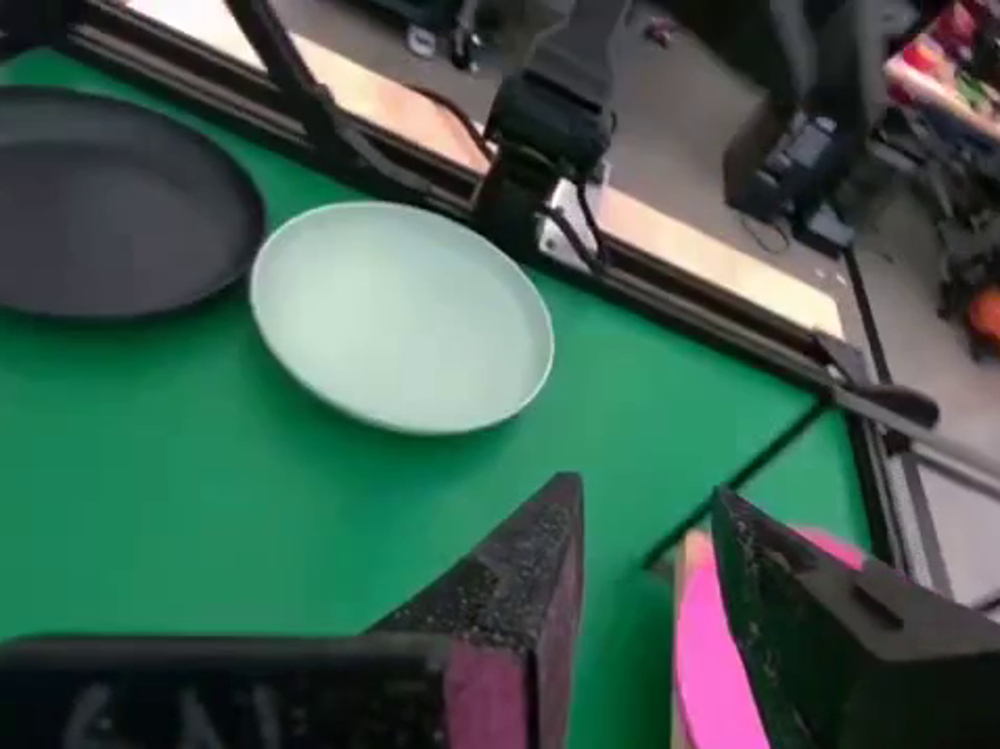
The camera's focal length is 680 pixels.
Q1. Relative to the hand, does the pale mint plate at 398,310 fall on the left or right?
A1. left

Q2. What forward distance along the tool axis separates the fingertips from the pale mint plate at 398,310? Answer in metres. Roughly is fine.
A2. 0.34

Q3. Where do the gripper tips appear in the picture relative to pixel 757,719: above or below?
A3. above

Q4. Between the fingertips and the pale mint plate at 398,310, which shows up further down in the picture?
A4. the fingertips

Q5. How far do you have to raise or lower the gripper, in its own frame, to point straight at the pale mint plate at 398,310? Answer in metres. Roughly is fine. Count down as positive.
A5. 0.06

